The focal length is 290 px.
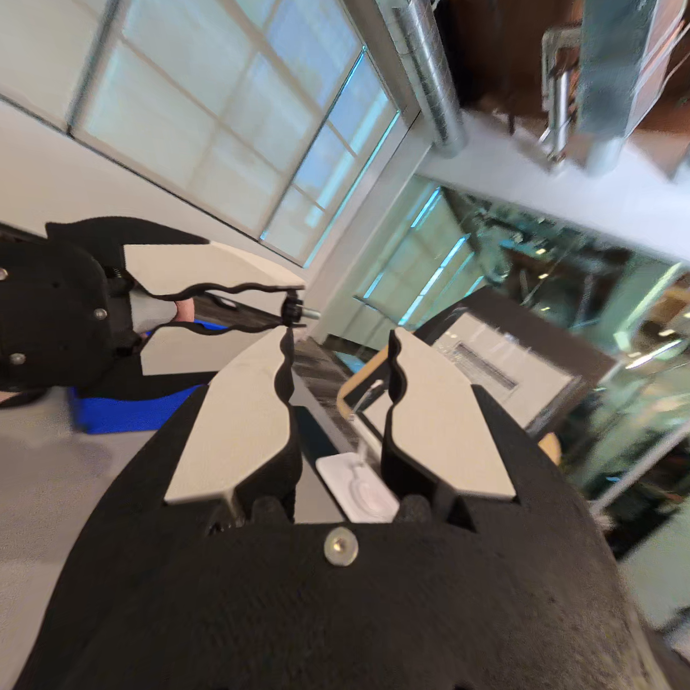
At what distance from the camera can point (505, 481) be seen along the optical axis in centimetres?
6.5

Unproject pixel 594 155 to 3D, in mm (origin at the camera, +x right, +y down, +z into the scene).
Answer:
(1890, -1433, 2192)

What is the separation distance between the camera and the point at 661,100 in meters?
2.208

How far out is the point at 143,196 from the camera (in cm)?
227.8

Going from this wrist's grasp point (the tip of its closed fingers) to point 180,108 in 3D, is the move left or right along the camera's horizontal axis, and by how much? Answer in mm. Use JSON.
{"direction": "left", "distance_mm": 1232}

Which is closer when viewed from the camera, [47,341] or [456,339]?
[47,341]

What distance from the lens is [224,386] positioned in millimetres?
92

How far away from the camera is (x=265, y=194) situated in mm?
2913

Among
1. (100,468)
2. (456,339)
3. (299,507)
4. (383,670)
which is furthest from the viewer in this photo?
(456,339)

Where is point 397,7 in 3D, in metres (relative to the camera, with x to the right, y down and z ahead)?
(0.346, -2.224, 1.905)

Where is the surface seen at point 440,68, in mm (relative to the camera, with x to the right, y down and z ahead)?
(784, -2268, 2378)

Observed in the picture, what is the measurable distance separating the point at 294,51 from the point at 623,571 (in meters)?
6.275

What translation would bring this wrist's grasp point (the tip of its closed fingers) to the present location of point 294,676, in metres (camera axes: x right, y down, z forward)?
(-0.005, 0.050, -0.107)

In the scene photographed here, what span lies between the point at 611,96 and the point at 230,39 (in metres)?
2.578

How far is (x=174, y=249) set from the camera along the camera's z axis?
0.150 metres

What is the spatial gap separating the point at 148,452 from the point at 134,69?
2.969 m

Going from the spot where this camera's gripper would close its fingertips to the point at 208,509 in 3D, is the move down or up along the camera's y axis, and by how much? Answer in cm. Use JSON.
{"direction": "down", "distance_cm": 4.1}

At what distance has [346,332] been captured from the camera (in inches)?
190.53

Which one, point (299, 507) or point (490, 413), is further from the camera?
point (299, 507)

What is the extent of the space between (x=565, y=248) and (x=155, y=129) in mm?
4540

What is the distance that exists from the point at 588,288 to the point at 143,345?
5.616m

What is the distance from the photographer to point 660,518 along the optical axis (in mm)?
3391

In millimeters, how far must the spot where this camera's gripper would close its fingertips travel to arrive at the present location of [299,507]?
443

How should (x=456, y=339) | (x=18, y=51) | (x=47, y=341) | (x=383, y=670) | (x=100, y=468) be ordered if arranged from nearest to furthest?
(x=383, y=670)
(x=47, y=341)
(x=100, y=468)
(x=456, y=339)
(x=18, y=51)

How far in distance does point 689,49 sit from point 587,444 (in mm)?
4975

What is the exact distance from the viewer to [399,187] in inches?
130.99

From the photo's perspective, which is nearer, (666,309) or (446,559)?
(446,559)
